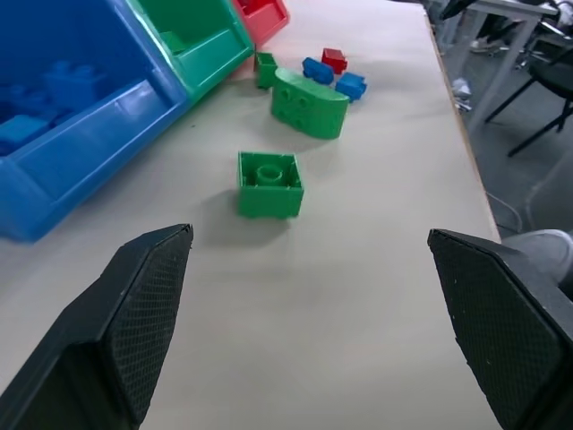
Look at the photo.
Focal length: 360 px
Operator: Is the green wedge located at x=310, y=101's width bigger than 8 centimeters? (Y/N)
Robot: N.
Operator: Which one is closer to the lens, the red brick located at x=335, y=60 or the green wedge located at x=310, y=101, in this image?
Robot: When the red brick located at x=335, y=60 and the green wedge located at x=310, y=101 are compared by distance to the camera, the closer is the green wedge.
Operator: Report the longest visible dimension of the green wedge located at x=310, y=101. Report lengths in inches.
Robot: Measured along its longest side, the green wedge located at x=310, y=101 is about 2.3 inches.
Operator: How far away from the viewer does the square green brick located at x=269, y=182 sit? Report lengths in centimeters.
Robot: The z-distance from the camera to the square green brick located at x=269, y=182 is 17.7 centimeters.
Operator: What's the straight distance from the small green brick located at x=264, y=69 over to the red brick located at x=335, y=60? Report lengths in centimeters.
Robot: Going straight from the small green brick located at x=264, y=69 to the red brick located at x=335, y=60 covers 8.9 centimeters.
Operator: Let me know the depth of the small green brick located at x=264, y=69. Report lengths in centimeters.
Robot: The small green brick located at x=264, y=69 sits 28.9 centimeters from the camera.
